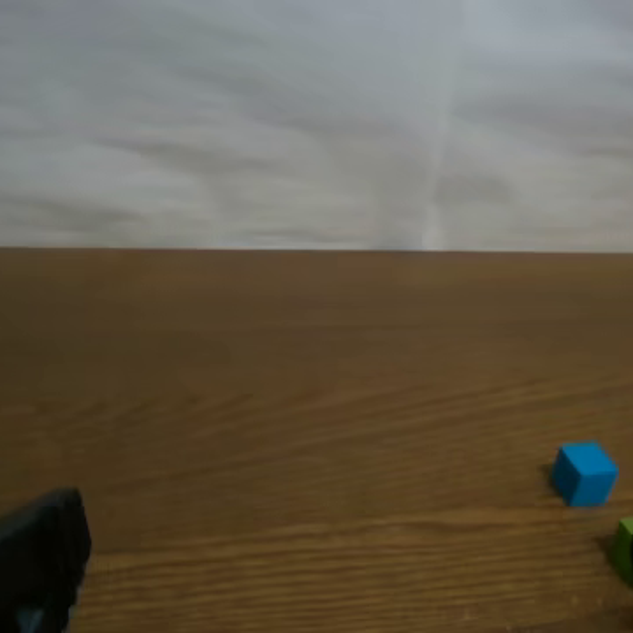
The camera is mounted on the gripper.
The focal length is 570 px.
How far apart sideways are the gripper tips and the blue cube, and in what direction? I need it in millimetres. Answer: 127 millimetres right
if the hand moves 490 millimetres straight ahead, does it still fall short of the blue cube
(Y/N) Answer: N
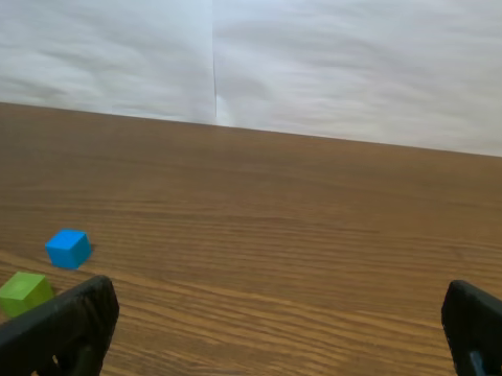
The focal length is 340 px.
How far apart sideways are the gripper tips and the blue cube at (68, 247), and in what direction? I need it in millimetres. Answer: 201 millimetres left
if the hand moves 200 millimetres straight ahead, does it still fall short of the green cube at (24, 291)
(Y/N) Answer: N
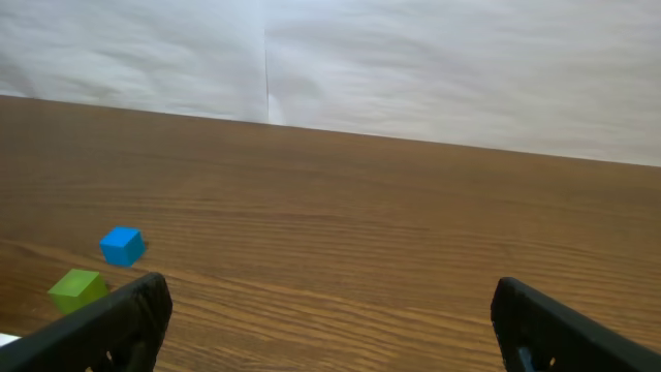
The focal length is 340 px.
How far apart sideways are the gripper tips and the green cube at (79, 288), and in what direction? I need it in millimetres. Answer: 204 millimetres left
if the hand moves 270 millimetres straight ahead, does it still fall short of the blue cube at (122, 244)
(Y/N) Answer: N
